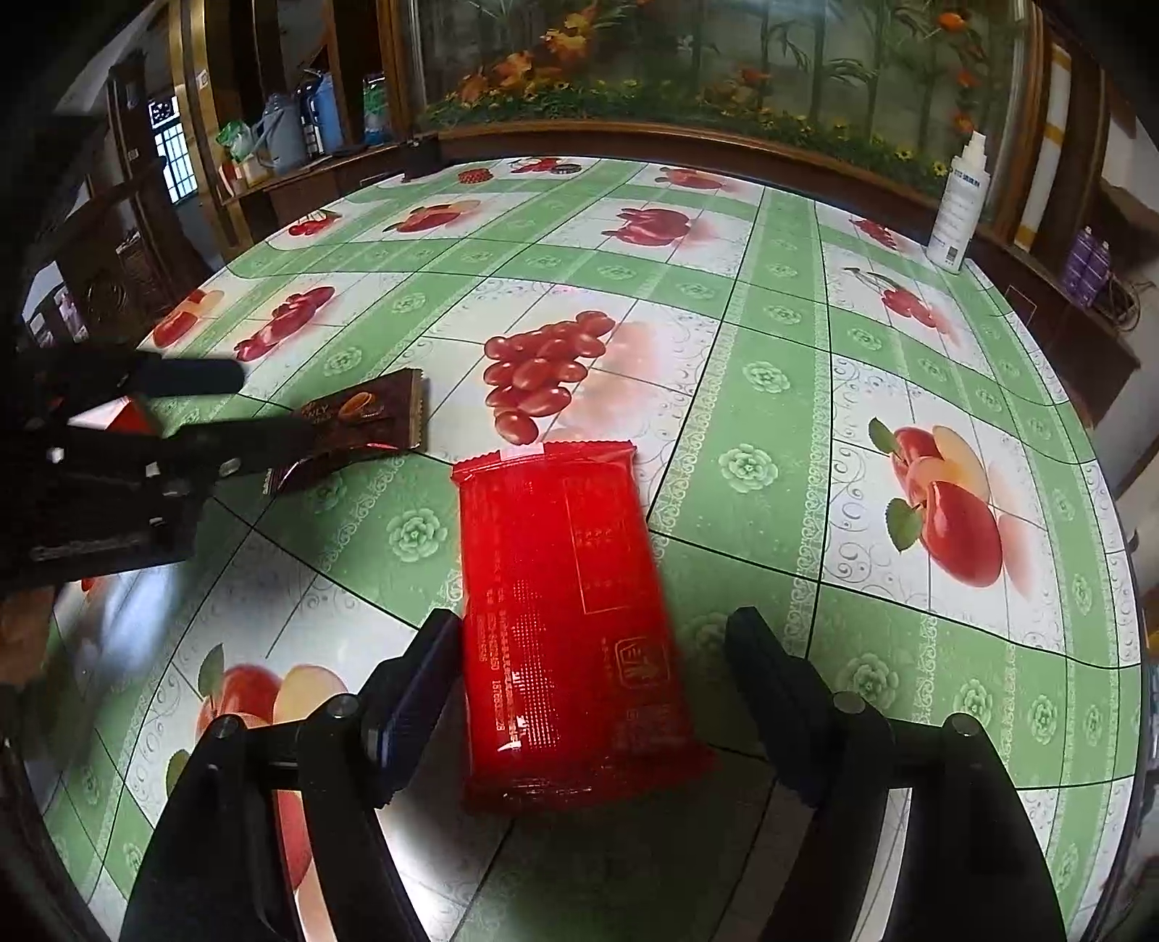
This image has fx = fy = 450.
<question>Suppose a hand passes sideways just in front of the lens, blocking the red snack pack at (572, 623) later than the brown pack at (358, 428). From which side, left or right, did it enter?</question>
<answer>Left</answer>
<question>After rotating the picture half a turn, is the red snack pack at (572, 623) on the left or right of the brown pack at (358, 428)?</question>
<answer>Left</answer>
